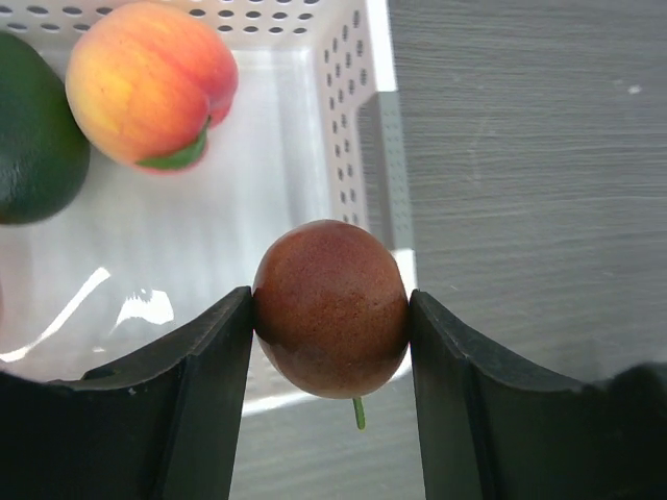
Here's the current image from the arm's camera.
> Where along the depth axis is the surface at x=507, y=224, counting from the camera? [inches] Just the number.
13
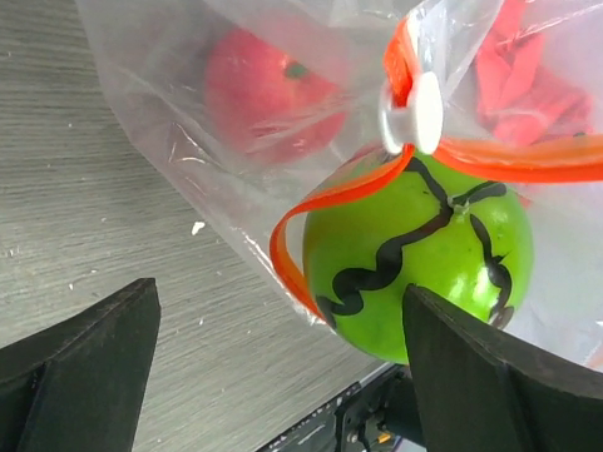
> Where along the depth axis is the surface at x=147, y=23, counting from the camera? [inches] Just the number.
9
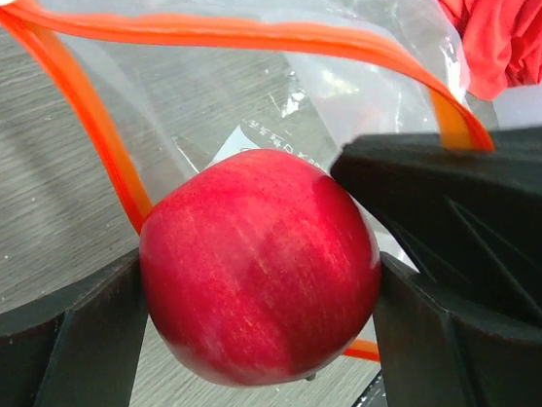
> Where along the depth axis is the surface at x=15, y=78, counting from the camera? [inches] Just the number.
8
